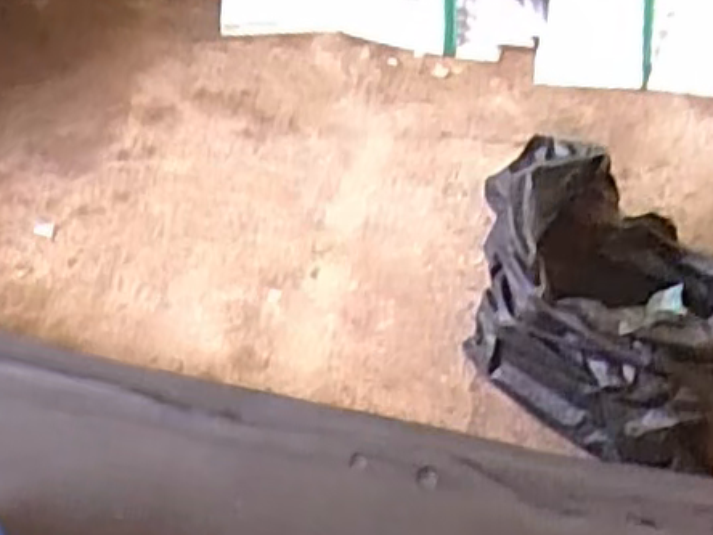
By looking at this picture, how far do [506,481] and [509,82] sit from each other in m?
0.378

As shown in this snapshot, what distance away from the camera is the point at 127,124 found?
2.575ft

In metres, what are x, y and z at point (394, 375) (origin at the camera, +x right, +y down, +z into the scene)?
(0.024, 0.068, 0.629)

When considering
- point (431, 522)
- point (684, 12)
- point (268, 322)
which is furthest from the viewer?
point (684, 12)

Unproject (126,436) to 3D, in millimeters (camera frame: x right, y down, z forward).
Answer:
(-121, 89, 528)

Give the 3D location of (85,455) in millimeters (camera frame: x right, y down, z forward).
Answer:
(-141, 98, 524)

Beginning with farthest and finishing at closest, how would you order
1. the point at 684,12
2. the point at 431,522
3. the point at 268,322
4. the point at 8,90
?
the point at 8,90
the point at 684,12
the point at 268,322
the point at 431,522

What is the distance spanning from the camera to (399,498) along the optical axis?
501 mm

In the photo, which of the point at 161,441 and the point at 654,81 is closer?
the point at 161,441

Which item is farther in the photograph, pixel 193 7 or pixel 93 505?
pixel 193 7

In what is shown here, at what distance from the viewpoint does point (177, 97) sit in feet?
2.619

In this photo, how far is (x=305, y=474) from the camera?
20.04 inches

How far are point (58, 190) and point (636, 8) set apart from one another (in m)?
0.443

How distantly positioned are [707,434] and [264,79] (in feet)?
1.463

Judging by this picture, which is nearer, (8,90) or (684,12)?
(684,12)

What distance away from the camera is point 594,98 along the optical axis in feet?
2.515

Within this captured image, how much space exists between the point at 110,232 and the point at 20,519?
251 millimetres

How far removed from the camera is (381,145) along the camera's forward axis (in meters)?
0.758

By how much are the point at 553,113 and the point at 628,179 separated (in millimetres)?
87

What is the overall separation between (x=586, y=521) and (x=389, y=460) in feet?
0.342

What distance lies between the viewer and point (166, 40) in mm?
846

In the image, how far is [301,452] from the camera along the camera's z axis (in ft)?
1.692

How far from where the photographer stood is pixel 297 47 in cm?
81.7
